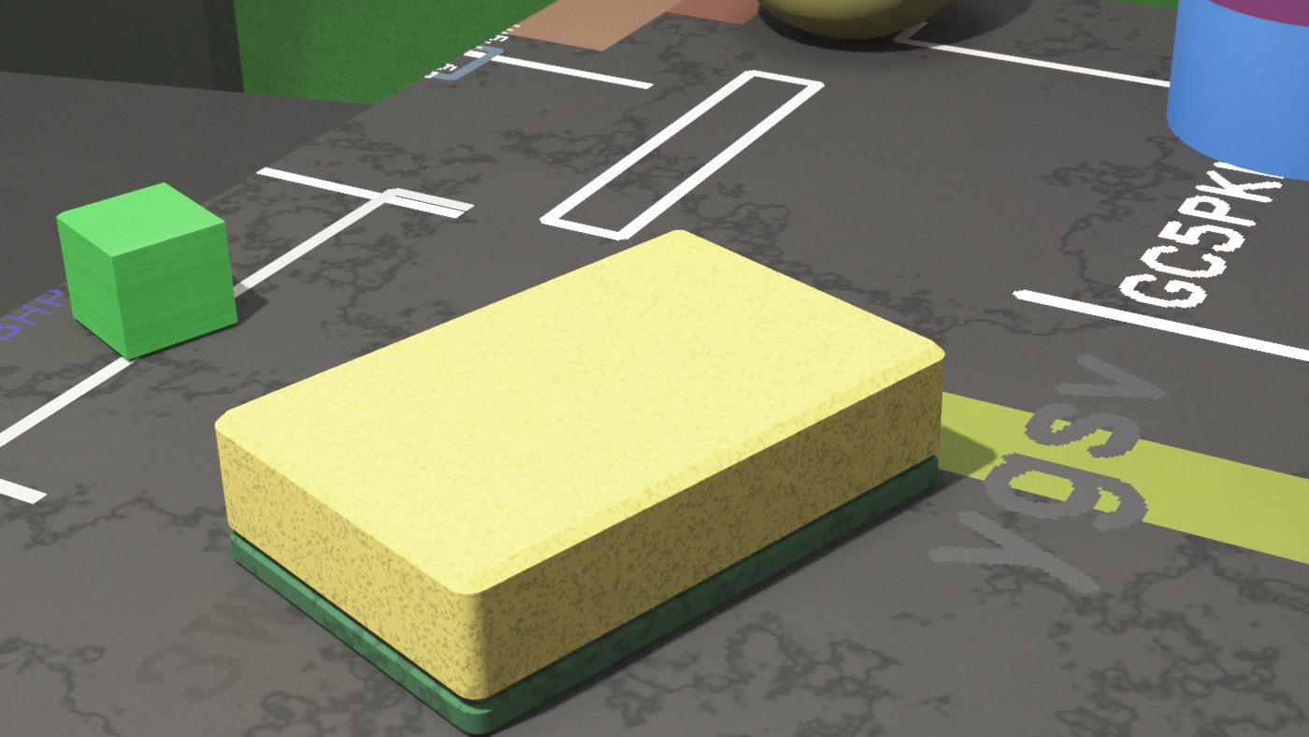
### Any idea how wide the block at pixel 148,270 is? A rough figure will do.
Roughly 38 millimetres

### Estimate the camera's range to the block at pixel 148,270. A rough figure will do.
Roughly 441 millimetres

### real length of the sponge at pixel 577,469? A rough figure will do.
Roughly 126 millimetres

